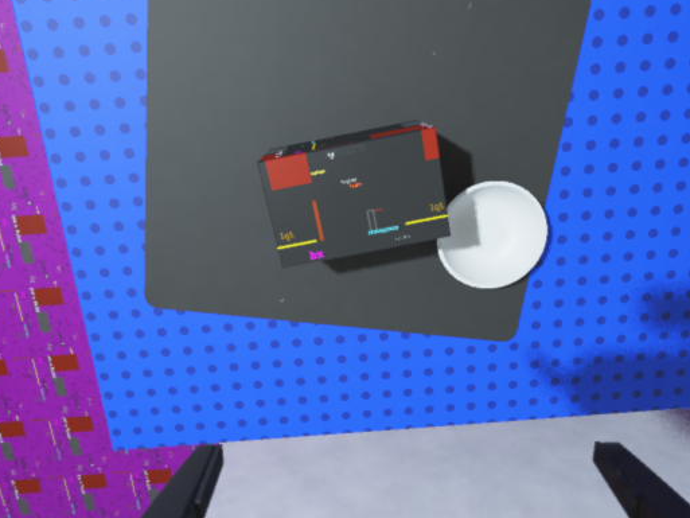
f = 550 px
[request] Estimate how far from the lens the spot at pixel (209, 427) is. (Unit: inches) A rough figure will do. Say it as you would aloud.
[reply] twenty inches
[request] Estimate the depth separation of the spot at pixel (519, 145) relative to the box seen at (355, 193). (Unit: inches) A rough figure will do. Say it as you would aloud.
[reply] three inches
[request] How far is the box seen at (355, 193) away from the spot at pixel (421, 412) in inches? A rough figure will do. Say it as you would aloud.
[reply] ten inches
[request] What's the depth of the bowl seen at (492, 234) in this frame in inches? A rough figure will do. Say it as you would aloud.
[reply] eighteen inches
